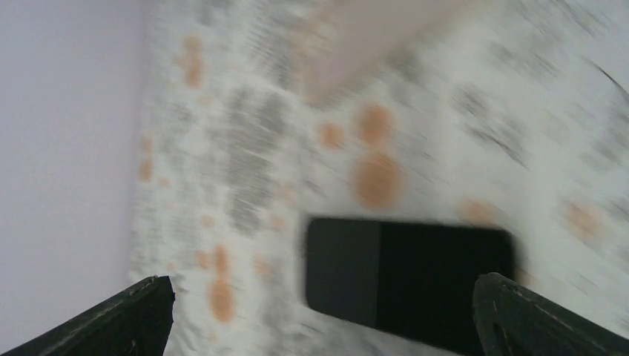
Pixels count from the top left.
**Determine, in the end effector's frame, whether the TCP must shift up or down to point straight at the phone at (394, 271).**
down

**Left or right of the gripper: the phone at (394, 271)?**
right

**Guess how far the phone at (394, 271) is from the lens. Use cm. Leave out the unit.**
20.2

